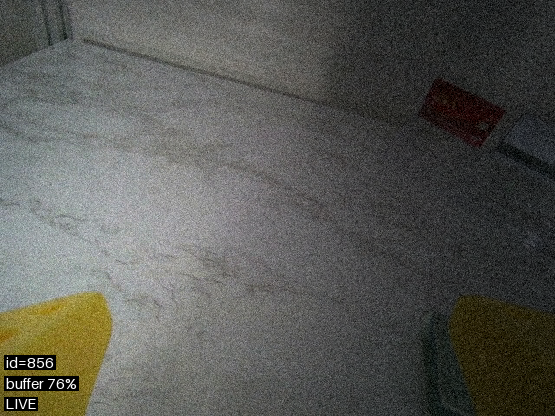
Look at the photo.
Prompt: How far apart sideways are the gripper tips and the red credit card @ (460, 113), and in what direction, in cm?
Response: Right: 21.4 cm

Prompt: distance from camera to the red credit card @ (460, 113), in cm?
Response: 40.5 cm

